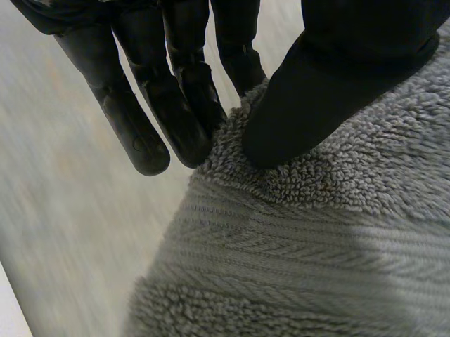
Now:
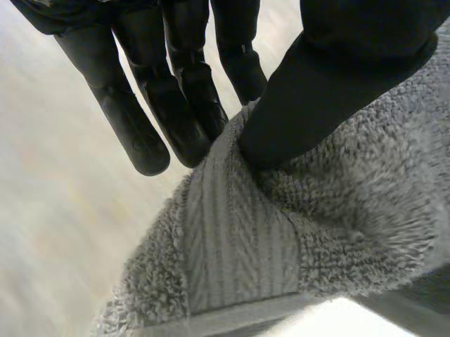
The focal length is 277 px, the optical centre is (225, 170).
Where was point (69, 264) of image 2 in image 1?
[91, 198]
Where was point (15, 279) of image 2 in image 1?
[43, 202]
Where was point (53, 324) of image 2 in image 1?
[71, 247]
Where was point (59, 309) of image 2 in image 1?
[78, 236]
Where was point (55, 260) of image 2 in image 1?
[79, 192]
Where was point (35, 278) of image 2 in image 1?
[60, 204]
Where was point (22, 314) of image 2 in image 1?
[47, 233]
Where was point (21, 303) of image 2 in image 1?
[46, 224]
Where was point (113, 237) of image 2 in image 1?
[134, 181]
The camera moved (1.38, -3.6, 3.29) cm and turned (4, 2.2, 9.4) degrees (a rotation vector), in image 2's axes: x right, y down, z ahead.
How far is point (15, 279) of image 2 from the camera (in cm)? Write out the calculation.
Match in image 1: (43, 202)
Lens distortion: small
Without the rotation = (43, 202) rotated by (-4, -2.2, -9.4) degrees = (34, 254)
Disparity in y = 254 - 279 = -25 px
Pixels from centre = 254 - 170 = 84 px
Depth = (focal length * move down - pixels from centre * move ahead) / disparity = (277 * (-3.6) - 84 * 3.29) / (-25) = (-997.2 - 276.36) / (-25) = -1273.56 / (-25) = 50.9 cm
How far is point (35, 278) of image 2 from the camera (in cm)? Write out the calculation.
Match in image 1: (60, 204)
Lens distortion: small
Without the rotation = (60, 204) rotated by (-4, -2.2, -9.4) degrees = (52, 253)
Disparity in y = 253 - 278 = -25 px
Pixels from centre = 253 - 170 = 83 px
Depth = (focal length * move down - pixels from centre * move ahead) / disparity = (277 * (-3.6) - 83 * 3.29) / (-25) = (-997.2 - 273.07) / (-25) = -1270.27 / (-25) = 50.8 cm
